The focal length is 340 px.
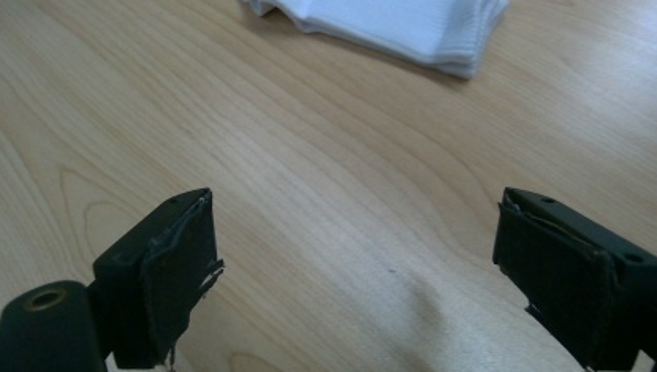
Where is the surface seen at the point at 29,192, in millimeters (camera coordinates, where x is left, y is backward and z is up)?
(148, -166, -3)

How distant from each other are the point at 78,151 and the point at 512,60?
244mm

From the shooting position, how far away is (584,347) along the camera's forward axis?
68 millimetres

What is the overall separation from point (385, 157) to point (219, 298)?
0.100 m

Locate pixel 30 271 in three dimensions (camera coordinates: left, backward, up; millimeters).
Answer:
(131, -148, -38)

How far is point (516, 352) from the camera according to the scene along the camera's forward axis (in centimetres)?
13.1

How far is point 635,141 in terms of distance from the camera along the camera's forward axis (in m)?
0.173

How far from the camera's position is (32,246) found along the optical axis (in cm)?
15.3

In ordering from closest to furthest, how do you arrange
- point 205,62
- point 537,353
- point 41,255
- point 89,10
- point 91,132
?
point 537,353 → point 41,255 → point 91,132 → point 205,62 → point 89,10

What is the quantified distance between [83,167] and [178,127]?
0.051 m

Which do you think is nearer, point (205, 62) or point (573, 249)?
point (573, 249)

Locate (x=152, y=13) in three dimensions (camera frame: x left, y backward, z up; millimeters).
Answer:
(118, -228, 116)

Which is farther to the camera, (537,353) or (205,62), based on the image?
(205,62)

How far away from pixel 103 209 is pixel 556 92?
0.241 m

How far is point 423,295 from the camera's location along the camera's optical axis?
0.141m

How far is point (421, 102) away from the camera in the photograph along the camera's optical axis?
186mm

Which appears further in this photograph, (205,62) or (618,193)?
(205,62)

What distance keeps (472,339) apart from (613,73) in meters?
0.171

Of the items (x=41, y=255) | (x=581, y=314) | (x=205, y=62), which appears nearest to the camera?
(x=581, y=314)

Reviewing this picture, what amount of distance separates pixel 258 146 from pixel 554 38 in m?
0.187

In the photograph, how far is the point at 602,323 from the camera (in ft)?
0.211

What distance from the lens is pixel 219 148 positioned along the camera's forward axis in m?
0.176

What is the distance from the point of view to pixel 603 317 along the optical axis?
0.064 m
